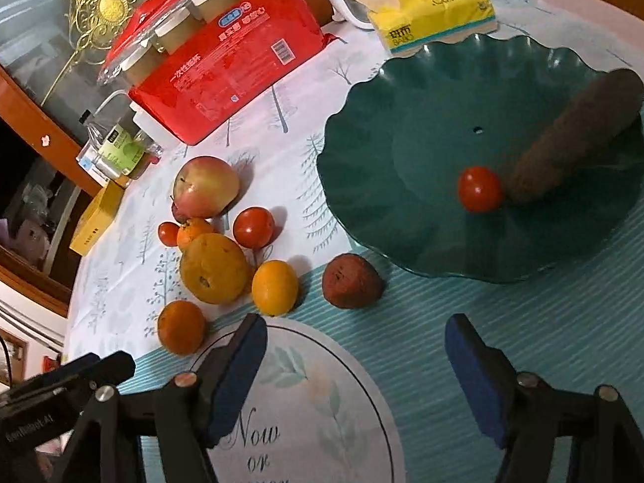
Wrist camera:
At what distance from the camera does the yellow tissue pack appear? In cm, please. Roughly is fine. 25
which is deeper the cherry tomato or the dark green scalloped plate dark green scalloped plate
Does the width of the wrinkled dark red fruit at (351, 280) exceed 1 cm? Yes
